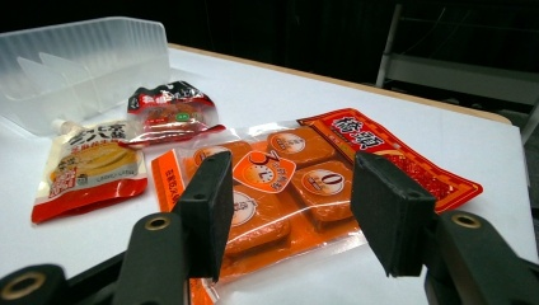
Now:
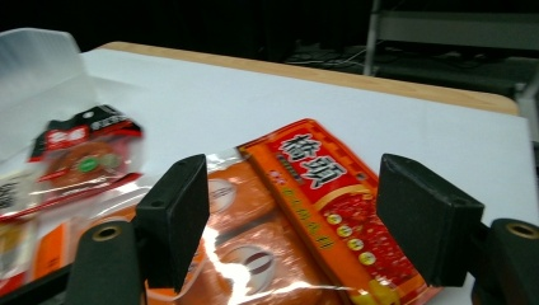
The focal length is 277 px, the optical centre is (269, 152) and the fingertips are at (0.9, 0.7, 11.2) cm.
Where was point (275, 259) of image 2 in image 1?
[343, 179]
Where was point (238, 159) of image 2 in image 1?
[300, 126]
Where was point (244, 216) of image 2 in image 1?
[315, 156]
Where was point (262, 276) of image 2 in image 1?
[336, 186]
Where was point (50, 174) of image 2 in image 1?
[152, 120]
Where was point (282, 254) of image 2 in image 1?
[347, 177]
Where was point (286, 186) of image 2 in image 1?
[342, 144]
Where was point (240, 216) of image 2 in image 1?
[313, 156]
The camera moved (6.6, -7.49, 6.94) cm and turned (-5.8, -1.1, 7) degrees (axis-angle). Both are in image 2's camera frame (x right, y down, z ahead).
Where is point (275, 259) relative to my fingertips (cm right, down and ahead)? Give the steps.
Match in image 1: (343, 179)
Lens distortion: small
With the camera's turn undone = (343, 179) rotated by (5.8, 1.1, -7) degrees = (350, 141)
Shift in y = 141 - 259 = -118 px
Pixels from centre = 141 - 152 = -11 px
Depth = (focal length · move down - pixels from centre · move ahead) / shift = (277 · (-7.49) - (-11) · 6.94) / (-118) = (-2074.73 - (-76.34)) / (-118) = -1998.39 / (-118) = 16.9 cm
Right of the camera = (x - centre x) · depth / focal length = (275 - 269) · 16.9 / 277 = 0.4 cm
Down from the camera = (y - centre y) · depth / focal length = (259 - 152) · 16.9 / 277 = 6.5 cm
Offset = (right, down, depth) - fingertips = (0.4, 6.5, 16.9) - (0.9, 0.7, 11.2) = (-0.5, 5.8, 5.7) cm
Between the fingers? no
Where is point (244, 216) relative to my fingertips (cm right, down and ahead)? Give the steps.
Match in image 1: (315, 156)
Lens distortion: small
With the camera's turn undone = (315, 156) rotated by (5.8, 1.1, -7) degrees = (319, 122)
Shift in y = 122 - 216 = -94 px
Pixels from centre = 122 - 152 = -30 px
Depth = (focal length · move down - pixels from centre · move ahead) / shift = (277 · (-7.49) - (-30) · 6.94) / (-94) = (-2074.73 - (-208.2)) / (-94) = -1866.53 / (-94) = 19.9 cm
Right of the camera = (x - centre x) · depth / focal length = (244 - 269) · 19.9 / 277 = -1.8 cm
Down from the camera = (y - centre y) · depth / focal length = (216 - 152) · 19.9 / 277 = 4.6 cm
Offset = (right, down, depth) - fingertips = (-1.8, 4.6, 19.9) - (0.9, 0.7, 11.2) = (-2.7, 3.9, 8.7) cm
Between the fingers? no
